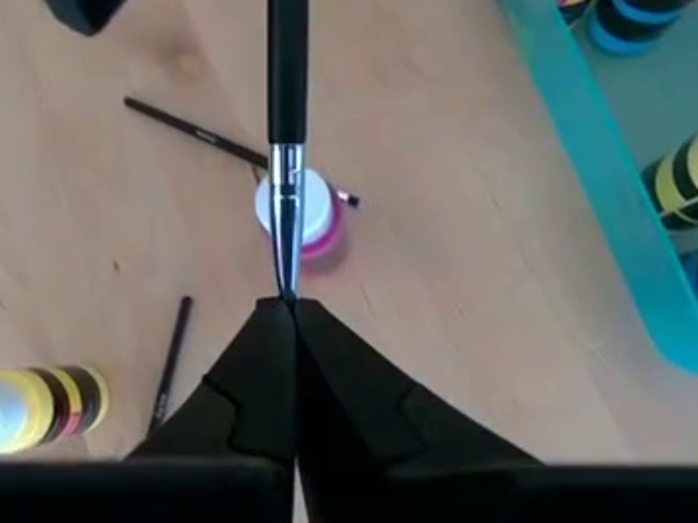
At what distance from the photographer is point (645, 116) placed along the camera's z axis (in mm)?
332

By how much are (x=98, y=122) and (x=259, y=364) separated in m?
0.30

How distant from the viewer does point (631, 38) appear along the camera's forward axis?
1.035 ft

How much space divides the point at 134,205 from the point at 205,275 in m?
0.06

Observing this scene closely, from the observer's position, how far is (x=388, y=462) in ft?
0.20

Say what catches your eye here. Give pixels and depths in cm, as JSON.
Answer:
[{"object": "thin dark-handled brush", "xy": [285, 44], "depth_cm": 9.6}, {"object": "silver ferrule", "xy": [285, 191], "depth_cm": 10.2}, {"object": "pink bottle", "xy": [319, 227], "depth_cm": 23.3}]

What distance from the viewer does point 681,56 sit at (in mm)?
335

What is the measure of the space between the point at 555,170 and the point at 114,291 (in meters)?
0.23

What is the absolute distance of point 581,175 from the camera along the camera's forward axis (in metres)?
0.32

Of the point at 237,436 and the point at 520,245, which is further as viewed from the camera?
the point at 520,245

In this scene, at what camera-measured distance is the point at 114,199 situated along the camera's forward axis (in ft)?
1.10

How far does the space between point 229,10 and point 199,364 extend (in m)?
0.19

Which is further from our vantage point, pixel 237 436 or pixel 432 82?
pixel 432 82

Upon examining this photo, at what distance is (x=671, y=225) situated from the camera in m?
0.30

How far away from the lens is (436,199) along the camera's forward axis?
1.081ft

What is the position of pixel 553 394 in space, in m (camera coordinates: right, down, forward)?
(0.090, 0.059, 0.317)

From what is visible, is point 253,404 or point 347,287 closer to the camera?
point 253,404

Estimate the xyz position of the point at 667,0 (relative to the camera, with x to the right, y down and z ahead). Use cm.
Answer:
(12.9, -10.8, 28.4)
